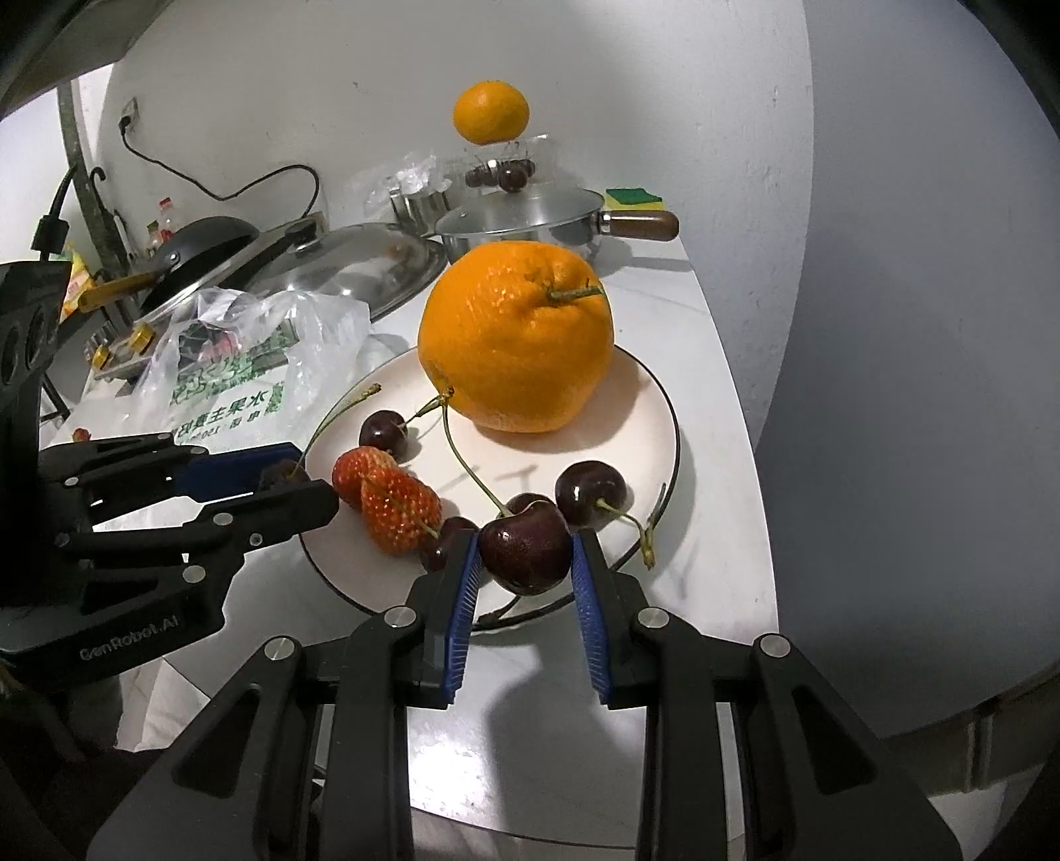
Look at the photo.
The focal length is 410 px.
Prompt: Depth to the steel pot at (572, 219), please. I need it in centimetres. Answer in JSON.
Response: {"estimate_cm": 30.1}

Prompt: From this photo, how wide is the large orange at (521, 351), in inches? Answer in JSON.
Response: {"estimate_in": 3.4}

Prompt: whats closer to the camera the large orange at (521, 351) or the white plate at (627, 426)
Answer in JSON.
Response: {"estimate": "large orange"}

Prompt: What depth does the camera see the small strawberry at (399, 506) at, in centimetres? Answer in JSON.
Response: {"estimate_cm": 15.5}

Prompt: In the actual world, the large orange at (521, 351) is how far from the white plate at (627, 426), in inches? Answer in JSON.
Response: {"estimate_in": 3.0}

